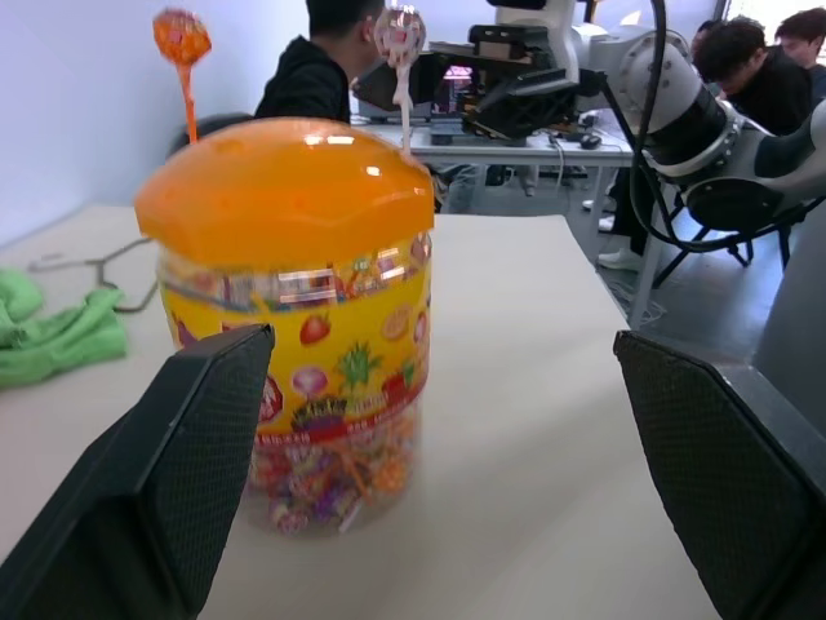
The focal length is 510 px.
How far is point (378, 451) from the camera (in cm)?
25.3
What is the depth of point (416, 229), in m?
0.207
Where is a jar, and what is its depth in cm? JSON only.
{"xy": [291, 225], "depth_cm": 19.4}
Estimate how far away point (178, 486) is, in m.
0.062
